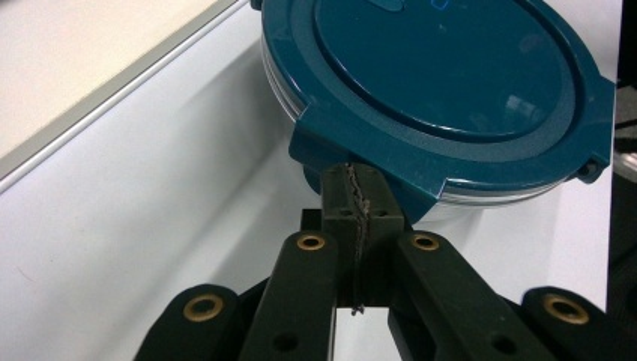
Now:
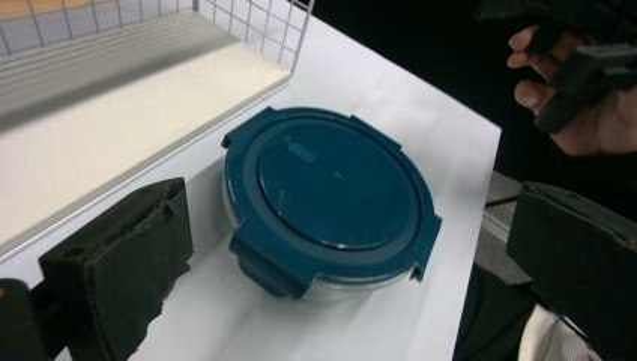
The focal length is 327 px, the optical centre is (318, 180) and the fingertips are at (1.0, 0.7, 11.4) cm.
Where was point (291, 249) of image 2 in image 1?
[395, 144]
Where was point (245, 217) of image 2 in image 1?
[311, 99]
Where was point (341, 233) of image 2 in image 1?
[466, 114]
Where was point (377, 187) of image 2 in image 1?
[504, 43]
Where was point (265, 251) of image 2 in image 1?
[352, 150]
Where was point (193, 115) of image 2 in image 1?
out of view
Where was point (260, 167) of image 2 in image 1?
[318, 21]
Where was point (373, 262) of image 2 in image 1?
[523, 157]
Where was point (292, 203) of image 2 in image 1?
[380, 72]
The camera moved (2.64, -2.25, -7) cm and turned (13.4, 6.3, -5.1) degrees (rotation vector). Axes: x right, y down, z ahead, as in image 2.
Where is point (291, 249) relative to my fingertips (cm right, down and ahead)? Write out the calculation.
Same point in image 1: (395, 144)
Lens distortion: small
Without the rotation = (395, 144) rotated by (-13.4, -6.3, 5.1) degrees = (357, 226)
Disparity in x = 357 − 291 = 66 px
Pixels from centre = 357 − 318 = 39 px
Depth = (focal length × move right − pixels from centre × move ahead) ÷ disparity = (327 × 2.64 − 39 × (-7)) ÷ 66 = (863.28 − (-273)) ÷ 66 = 1136.28 ÷ 66 = 17.2 cm
Right of the camera = (x − centre x) × depth ÷ focal length = (291 − 318) × 17.2 ÷ 327 = -1.4 cm
Down from the camera = (y − centre y) × depth ÷ focal length = (249 − 180) × 17.2 ÷ 327 = 3.6 cm
From the fingertips = (right, down, depth) − fingertips = (-1.4, 3.6, 17.2) − (1.0, 0.7, 11.4) = (-2.4, 2.9, 5.8) cm
Between the fingers? no
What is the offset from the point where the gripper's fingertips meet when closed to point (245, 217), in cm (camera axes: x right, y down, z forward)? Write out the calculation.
Same point in image 1: (311, 99)
Lens distortion: small
Without the rotation = (311, 99) rotated by (-13.4, -6.3, 5.1) degrees = (279, 175)
Disparity in y = 175 − 217 = -42 px
Pixels from centre = 175 − 180 = -5 px
Depth = (focal length × move down − pixels from centre × move ahead) ÷ disparity = (327 × (-2.25) − (-5) × (-7)) ÷ (-42) = (-735.75 − 35) ÷ (-42) = -770.75 ÷ (-42) = 18.4 cm
Right of the camera = (x − centre x) × depth ÷ focal length = (245 − 318) × 18.4 ÷ 327 = -4.1 cm
Down from the camera = (y − centre y) × depth ÷ focal length = (217 − 180) × 18.4 ÷ 327 = 2.1 cm
From the fingertips = (right, down, depth) − fingertips = (-4.1, 2.1, 18.4) − (1.0, 0.7, 11.4) = (-5.1, 1.4, 7.0) cm
Between the fingers? no
